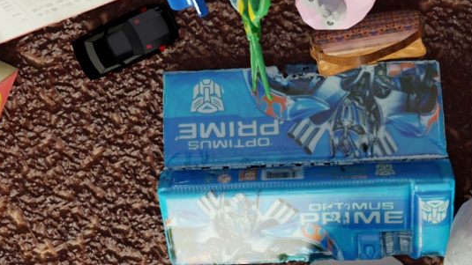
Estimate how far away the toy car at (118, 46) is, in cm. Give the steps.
Edges: (79, 63), (173, 18)
True span: about 8.9 cm
Apparent span = sqrt((173 - 79)^2 + (63 - 18)^2) = 104 px
Focal length: about 810 px
Depth = focal length * true span / apparent span = 810 * 8.9 / 104 = 69.3 cm
